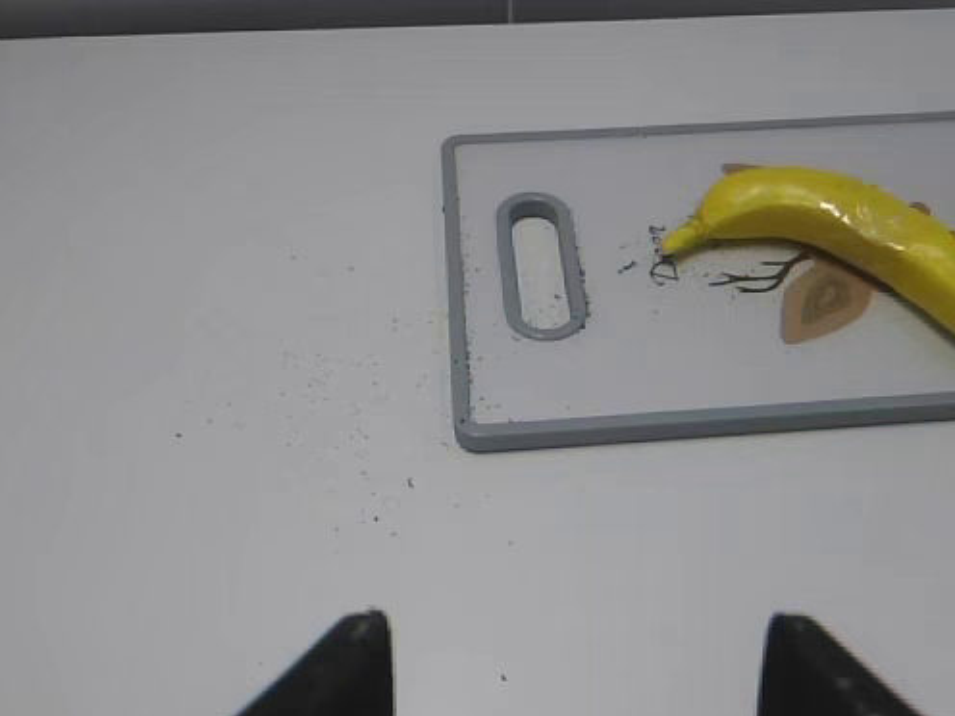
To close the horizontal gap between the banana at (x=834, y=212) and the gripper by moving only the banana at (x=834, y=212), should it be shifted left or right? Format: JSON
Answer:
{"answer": "left"}
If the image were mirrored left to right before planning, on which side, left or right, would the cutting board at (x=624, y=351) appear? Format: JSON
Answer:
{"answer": "left"}
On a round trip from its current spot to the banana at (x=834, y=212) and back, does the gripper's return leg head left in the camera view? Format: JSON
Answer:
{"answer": "yes"}
